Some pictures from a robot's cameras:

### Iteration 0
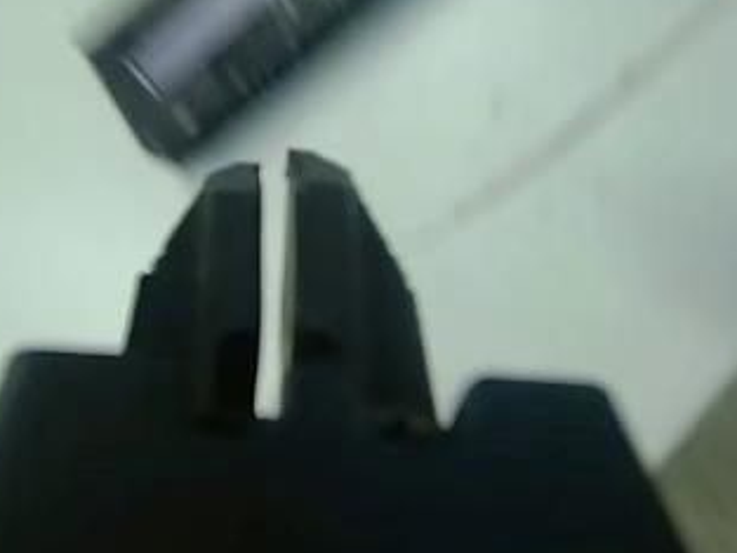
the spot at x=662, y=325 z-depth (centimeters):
21.7

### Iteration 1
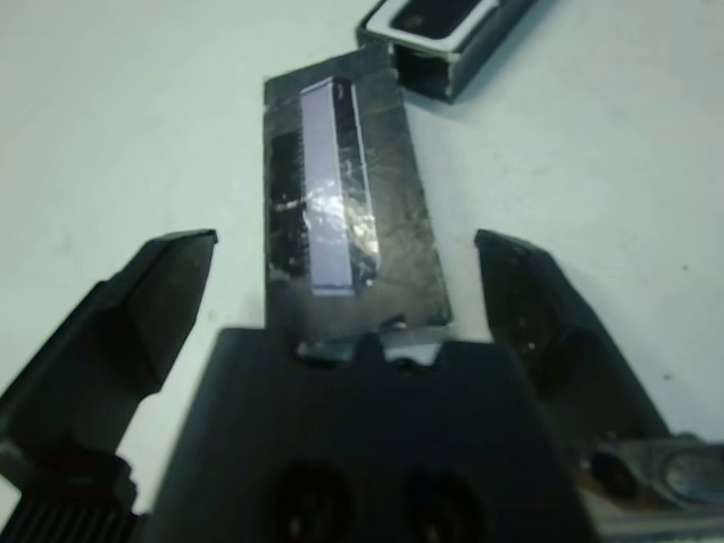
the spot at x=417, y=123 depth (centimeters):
14.8
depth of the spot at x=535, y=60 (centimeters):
14.5
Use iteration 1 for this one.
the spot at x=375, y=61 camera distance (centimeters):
13.5
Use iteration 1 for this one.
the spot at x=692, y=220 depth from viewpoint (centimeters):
11.6
